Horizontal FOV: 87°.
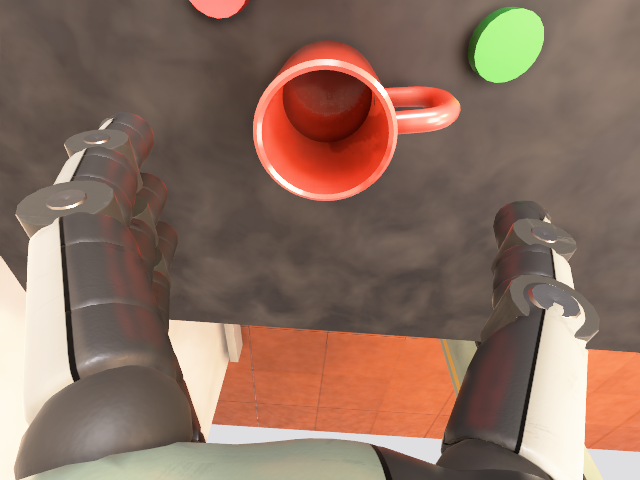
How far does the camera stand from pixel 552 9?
184 mm

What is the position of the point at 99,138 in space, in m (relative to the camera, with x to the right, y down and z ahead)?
(-0.063, -0.029, 0.095)

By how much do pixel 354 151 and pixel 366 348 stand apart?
1613mm

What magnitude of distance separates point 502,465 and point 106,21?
0.866ft

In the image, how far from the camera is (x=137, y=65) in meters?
0.208

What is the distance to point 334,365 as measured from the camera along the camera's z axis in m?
1.790

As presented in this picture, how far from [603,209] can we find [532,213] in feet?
0.654

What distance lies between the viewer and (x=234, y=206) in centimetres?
26.9

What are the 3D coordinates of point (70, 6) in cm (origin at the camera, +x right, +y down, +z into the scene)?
(-14.1, -13.2, 19.0)

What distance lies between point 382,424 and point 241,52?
2.443 m

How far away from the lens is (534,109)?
0.216 metres

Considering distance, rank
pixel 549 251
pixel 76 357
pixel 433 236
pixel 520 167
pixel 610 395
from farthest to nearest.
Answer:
pixel 610 395 → pixel 433 236 → pixel 520 167 → pixel 549 251 → pixel 76 357

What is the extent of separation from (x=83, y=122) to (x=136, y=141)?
170mm

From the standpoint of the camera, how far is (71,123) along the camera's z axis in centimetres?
23.2

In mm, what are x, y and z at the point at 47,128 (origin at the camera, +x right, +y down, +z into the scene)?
(-191, -78, 234)

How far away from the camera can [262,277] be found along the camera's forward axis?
318mm

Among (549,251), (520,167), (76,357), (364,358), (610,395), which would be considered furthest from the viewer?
(610,395)

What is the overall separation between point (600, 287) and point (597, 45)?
0.724ft

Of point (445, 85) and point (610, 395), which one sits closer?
point (445, 85)

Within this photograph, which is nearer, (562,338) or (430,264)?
(562,338)

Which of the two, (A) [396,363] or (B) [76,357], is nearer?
(B) [76,357]

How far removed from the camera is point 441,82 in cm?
20.8

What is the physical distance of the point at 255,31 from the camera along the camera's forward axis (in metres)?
0.194
